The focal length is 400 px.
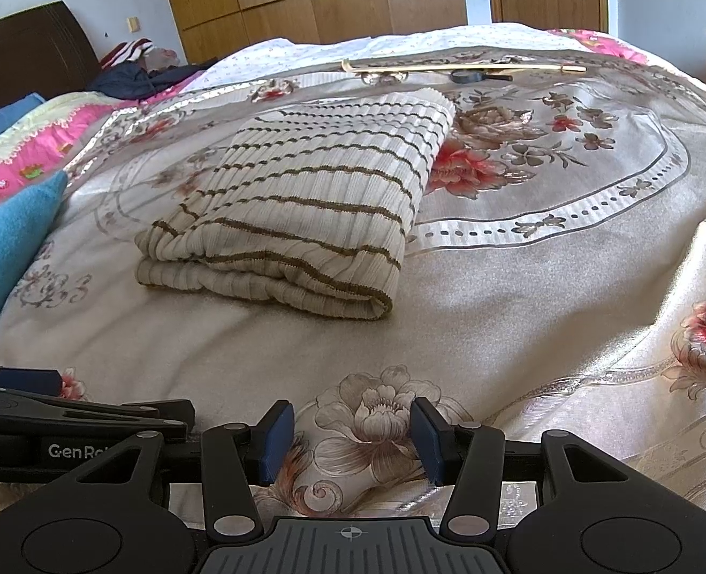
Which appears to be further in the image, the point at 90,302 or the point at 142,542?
the point at 90,302

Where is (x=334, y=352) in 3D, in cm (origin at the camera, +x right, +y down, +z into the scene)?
(-1.0, 3.3, 20.2)

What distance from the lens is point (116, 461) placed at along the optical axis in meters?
0.07

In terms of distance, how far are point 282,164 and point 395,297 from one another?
0.13 meters

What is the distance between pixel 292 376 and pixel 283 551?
146 mm

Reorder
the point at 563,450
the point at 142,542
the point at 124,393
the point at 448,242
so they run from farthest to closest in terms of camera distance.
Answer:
the point at 448,242, the point at 124,393, the point at 563,450, the point at 142,542

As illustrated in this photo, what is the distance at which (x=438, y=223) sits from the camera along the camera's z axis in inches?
10.71

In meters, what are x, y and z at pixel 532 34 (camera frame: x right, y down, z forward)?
(0.509, -0.735, 0.897)

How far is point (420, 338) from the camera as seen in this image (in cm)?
20.0

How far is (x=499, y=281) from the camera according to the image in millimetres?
226

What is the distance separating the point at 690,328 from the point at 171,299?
318 mm

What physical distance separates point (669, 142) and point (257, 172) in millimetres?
415

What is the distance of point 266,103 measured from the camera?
2.128 ft

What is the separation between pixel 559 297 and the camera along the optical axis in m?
0.21

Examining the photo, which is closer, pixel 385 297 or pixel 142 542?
pixel 142 542

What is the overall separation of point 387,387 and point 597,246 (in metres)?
0.17

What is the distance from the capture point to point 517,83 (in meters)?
0.51

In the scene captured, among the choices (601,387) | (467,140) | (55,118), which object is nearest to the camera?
(601,387)

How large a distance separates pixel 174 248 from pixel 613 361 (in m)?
0.26

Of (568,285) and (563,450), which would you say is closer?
(563,450)

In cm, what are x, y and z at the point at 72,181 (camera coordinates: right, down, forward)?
(-51.3, -20.3, 58.4)

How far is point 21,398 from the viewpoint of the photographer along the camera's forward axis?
0.10 meters

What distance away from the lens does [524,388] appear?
0.467 ft
